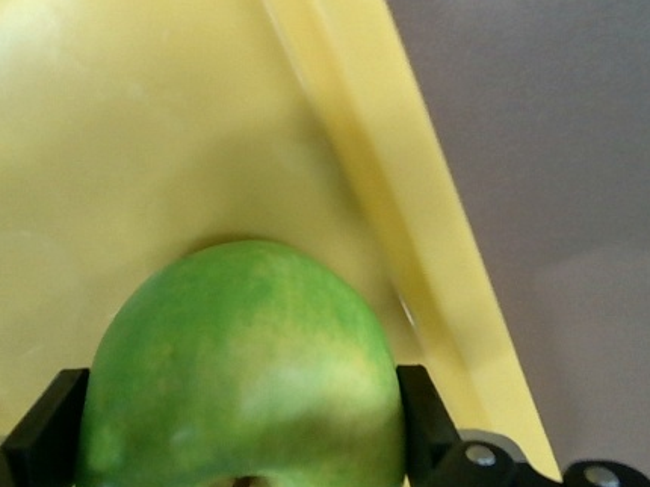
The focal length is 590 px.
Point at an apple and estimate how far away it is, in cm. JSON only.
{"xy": [239, 393], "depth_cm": 11.9}
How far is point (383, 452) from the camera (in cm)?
12.5
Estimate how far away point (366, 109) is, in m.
0.122
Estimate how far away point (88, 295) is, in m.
0.185
